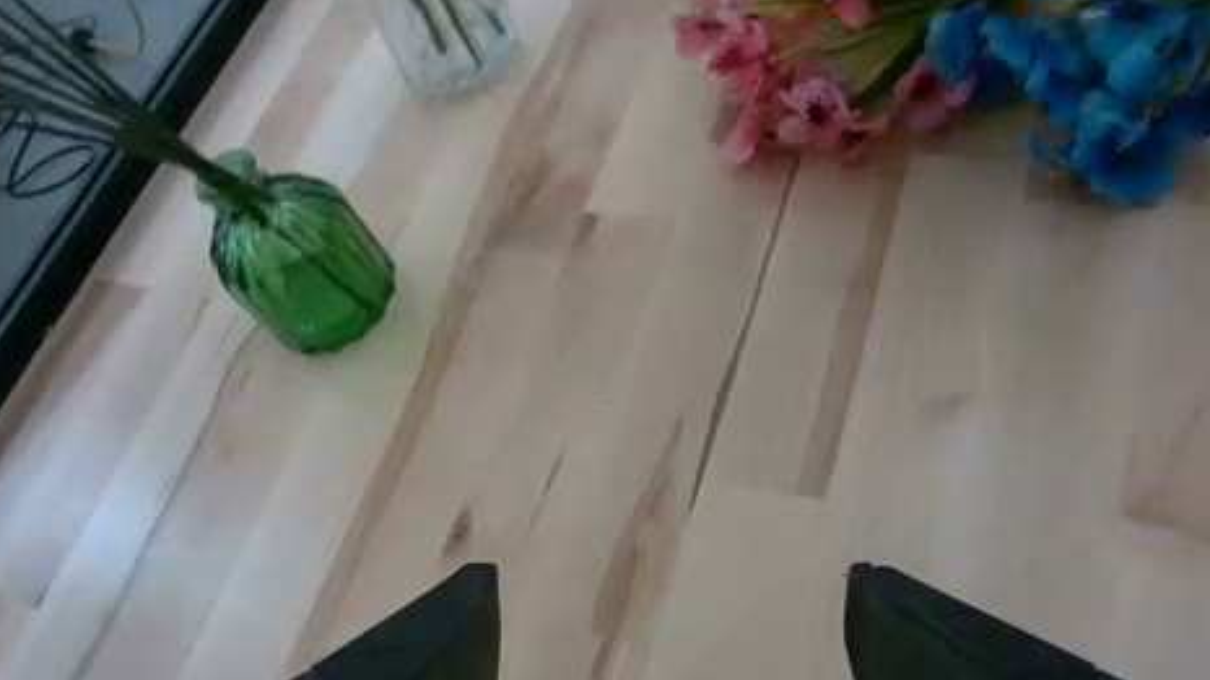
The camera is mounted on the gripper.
Query: how wide would u say the green vase @ <307, 271> is
I need it in m.
Result: 0.061
Query: What would a ruler say the green vase @ <307, 271> is, lengthwise, in m?
Result: 0.089
